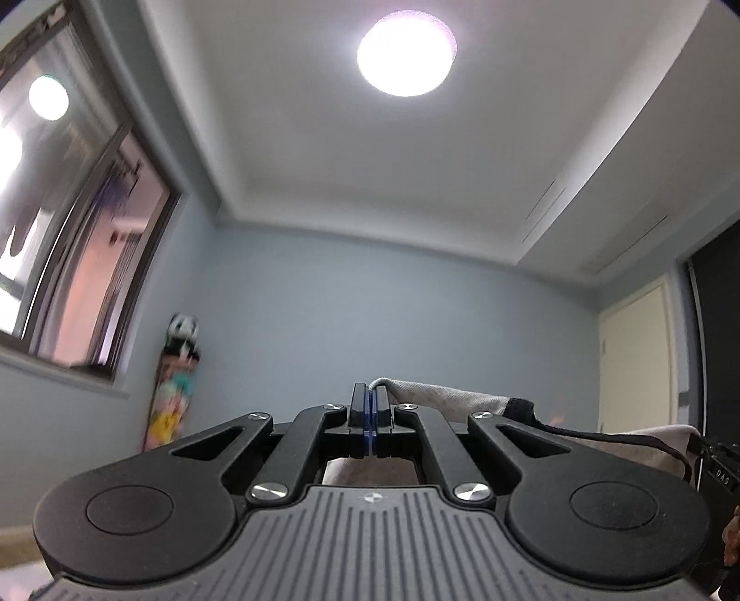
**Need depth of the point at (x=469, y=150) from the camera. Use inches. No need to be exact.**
Its depth is about 77 in.

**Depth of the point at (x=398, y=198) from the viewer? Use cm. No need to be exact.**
The point at (x=398, y=198) sits about 250 cm away.

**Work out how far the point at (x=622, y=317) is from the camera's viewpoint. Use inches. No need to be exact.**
The depth is 88 in.

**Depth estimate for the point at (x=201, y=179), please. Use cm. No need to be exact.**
Close to 222 cm.

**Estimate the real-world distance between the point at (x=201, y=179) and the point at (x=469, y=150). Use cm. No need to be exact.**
Around 190 cm, point to point.

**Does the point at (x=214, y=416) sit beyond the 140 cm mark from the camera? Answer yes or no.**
Yes.

